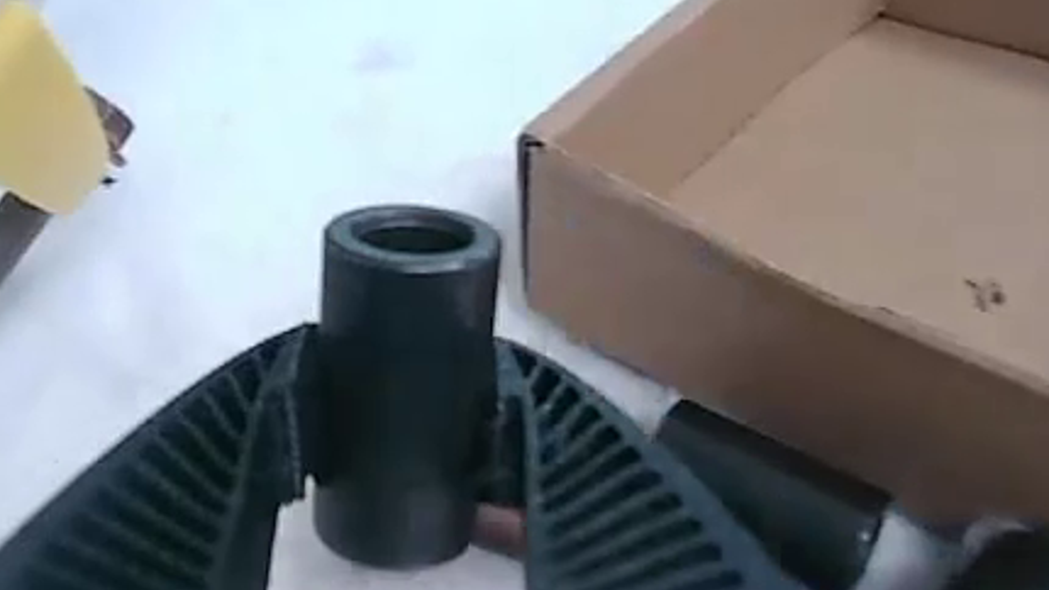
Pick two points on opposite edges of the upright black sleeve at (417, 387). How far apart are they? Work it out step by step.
Actual size ≈ 2.0 cm
Edges: (320, 382), (495, 392)
Apparent size = sqrt((495 - 320)^2 + (392 - 382)^2) = 175 px
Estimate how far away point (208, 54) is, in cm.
32.5
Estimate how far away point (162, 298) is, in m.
0.246
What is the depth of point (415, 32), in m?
0.325
